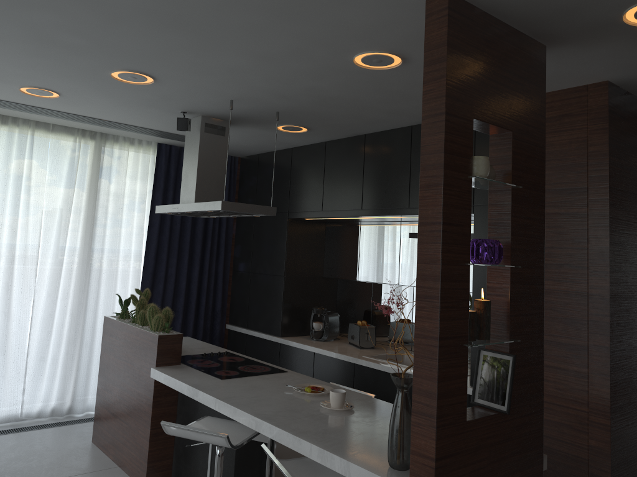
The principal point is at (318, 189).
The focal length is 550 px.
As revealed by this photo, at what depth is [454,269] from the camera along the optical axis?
1.98m

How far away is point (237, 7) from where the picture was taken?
7.52ft

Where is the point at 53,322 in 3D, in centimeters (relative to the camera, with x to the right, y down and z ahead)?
(-231, 116, 480)

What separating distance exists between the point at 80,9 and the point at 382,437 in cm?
230

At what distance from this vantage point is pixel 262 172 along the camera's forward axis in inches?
222

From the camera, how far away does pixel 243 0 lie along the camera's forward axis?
2225 millimetres

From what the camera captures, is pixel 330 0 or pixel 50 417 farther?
pixel 50 417

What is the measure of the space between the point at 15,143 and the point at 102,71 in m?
2.00

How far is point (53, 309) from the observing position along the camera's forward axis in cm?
477

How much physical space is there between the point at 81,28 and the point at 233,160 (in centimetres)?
342

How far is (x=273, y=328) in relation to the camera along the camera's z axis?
204 inches

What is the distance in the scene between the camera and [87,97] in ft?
12.7

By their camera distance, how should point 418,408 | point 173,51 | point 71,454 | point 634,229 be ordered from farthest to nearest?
point 71,454
point 634,229
point 173,51
point 418,408

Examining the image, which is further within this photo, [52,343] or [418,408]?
[52,343]

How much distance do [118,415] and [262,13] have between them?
3089mm

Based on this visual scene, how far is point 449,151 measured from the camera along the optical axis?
2.00 m

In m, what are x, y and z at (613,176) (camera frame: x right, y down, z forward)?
(1.55, -0.07, 2.90)

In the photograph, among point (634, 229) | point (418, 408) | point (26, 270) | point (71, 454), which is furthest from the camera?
point (26, 270)

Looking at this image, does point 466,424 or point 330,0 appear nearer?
point 466,424

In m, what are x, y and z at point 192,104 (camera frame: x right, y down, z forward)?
(-0.89, -0.61, 3.88)

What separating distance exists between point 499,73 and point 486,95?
0.14 metres

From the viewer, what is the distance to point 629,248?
9.80 ft

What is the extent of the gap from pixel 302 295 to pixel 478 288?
3.27 metres
